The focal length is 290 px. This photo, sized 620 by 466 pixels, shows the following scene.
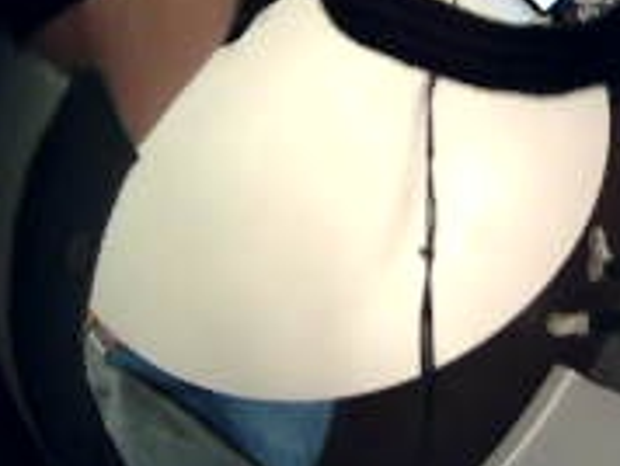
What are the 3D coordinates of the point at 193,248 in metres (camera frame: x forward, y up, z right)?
(0.316, -0.022, -0.134)

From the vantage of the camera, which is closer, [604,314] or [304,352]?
[304,352]

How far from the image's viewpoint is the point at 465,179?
0.957ft

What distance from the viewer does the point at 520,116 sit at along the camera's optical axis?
284mm

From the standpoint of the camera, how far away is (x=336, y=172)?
0.297 meters

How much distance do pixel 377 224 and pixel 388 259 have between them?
0.126ft

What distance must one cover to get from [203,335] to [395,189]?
0.891 ft

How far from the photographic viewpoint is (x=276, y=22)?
32.5 cm

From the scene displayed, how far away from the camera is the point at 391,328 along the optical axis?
11.40 inches

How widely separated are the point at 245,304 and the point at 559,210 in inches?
16.09

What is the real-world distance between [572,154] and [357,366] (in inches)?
16.35

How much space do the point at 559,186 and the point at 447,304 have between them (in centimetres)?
23.1

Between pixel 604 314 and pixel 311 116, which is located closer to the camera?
pixel 311 116

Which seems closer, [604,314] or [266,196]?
[266,196]

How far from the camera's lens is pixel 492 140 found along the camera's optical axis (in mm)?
289

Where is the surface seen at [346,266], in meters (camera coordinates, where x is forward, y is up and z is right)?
(0.297, -0.034, 0.037)

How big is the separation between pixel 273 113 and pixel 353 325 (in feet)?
0.814

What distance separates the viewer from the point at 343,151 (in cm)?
30.2

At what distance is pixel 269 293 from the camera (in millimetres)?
306

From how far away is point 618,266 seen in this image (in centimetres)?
74.5

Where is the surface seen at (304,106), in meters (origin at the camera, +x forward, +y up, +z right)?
(0.311, 0.143, -0.012)
